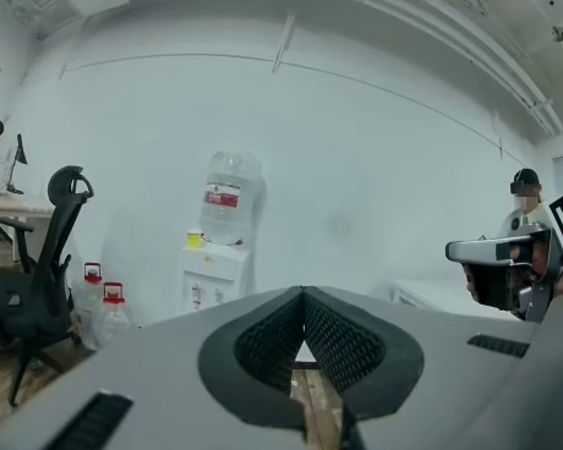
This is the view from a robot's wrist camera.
camera to the point at (285,83) distance pls
Give it in cm. Reply in plain English. Answer: Depth: 105.6 centimeters.
What's the camera's distance to the point at (409,274), in cm? Reply in plain English. Answer: It's roughly 115.2 centimeters from the lens.
How much distance separates the camera from the point at (335,281), in cm? Reply in plain English. Answer: 113.4 centimeters.
Does the point at (326,218) fall at a range of less than 200 centimeters from the camera? Answer: yes
How far back from the lens is the point at (366,181), in cm? Reply in plain English. Answer: Close to 110.7 centimeters.
I'd like the distance from the camera to the point at (175,203). Give it in cm. Reply in plain English. Answer: 108.8 centimeters from the camera.
